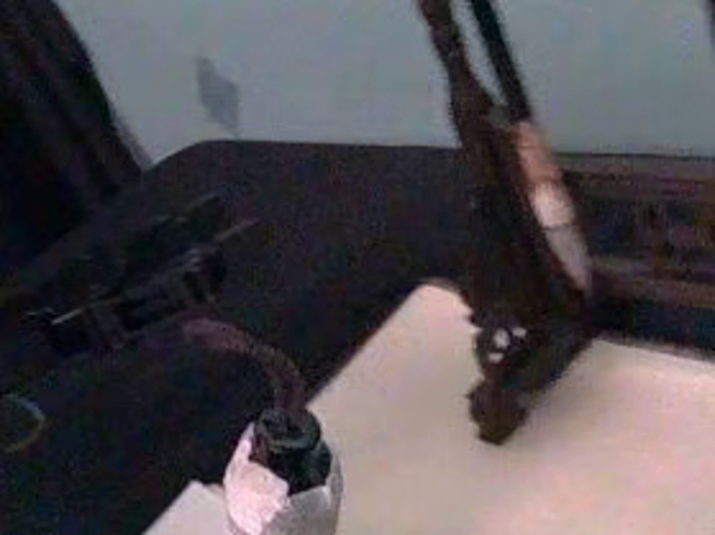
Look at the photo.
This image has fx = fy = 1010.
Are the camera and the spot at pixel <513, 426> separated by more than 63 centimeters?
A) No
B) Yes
A) No
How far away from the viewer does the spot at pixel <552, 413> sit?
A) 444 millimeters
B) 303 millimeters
A) 444 millimeters
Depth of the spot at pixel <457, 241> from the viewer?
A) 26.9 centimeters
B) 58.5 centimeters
B) 58.5 centimeters
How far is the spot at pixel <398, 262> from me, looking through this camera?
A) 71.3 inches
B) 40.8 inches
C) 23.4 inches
C) 23.4 inches
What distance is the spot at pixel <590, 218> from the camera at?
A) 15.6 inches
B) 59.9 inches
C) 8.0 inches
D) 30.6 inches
A) 15.6 inches
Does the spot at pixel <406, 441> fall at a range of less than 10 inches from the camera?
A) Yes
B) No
B) No
